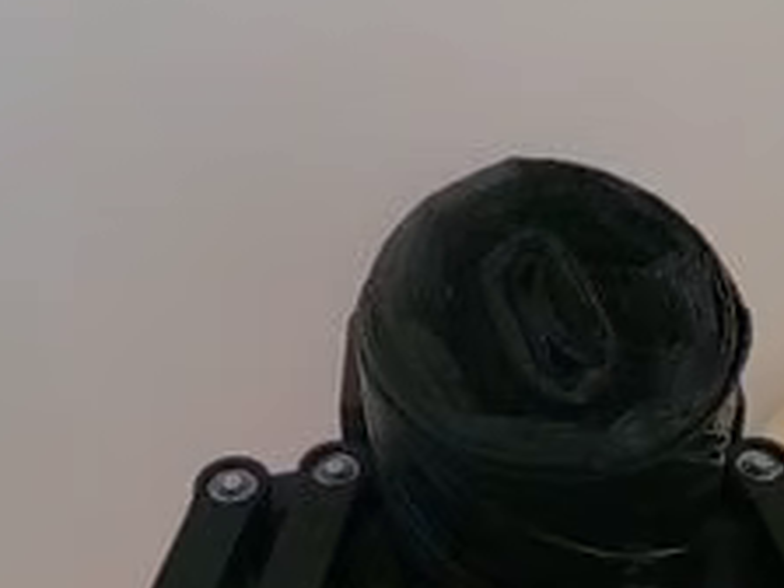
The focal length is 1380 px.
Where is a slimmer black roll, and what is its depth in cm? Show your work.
Pixel: (547, 330)
Edges: (358, 397), (740, 397)
Apparent size = 740 - 358 = 382 px
True size: about 4.1 cm
Depth = focal length * true size / apparent size = 1380 * 4.1 / 382 = 14.8 cm
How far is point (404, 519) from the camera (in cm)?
15.0
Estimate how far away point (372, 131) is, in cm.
42.5
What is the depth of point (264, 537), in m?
0.15
